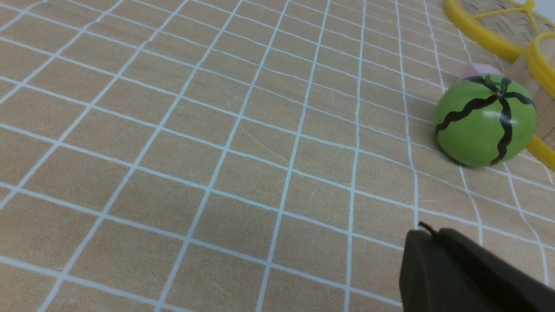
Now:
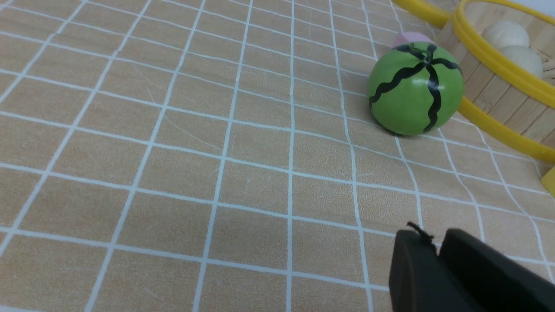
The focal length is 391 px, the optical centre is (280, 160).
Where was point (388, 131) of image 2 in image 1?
[452, 160]
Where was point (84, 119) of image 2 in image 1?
[169, 121]
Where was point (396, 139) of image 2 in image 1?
[460, 169]
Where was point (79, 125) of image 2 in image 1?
[164, 125]
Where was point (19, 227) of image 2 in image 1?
[108, 212]
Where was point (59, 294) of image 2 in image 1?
[139, 278]
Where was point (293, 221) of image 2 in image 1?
[353, 238]
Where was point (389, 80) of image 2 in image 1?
[459, 110]
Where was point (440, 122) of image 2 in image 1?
[508, 156]
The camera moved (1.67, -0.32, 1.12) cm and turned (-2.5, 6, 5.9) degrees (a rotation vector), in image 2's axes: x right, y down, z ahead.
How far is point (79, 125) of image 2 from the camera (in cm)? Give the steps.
In image 1: (164, 125)
Lens distortion: small
Without the rotation = (164, 125) rotated by (2.5, -6, -5.9) degrees = (113, 121)
Parallax in x = 113 - 79 = 34 px
Pixels from centre = 113 - 280 = -167 px
Depth = (focal length * move right - pixels from centre * move ahead) / parallax = (391 * 1.67 - (-167) * 1.12) / 34 = (652.97 - (-187.04)) / 34 = 840.01 / 34 = 24.7 cm
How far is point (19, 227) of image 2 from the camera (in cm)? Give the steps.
In image 1: (108, 212)
Lens distortion: small
Without the rotation = (108, 212) rotated by (2.5, -6, -5.9) degrees = (64, 217)
Parallax in x = 64 - 19 = 45 px
Pixels from centre = 64 - 280 = -216 px
Depth = (focal length * move right - pixels from centre * move ahead) / parallax = (391 * 1.67 - (-216) * 1.12) / 45 = (652.97 - (-241.92)) / 45 = 894.89 / 45 = 19.9 cm
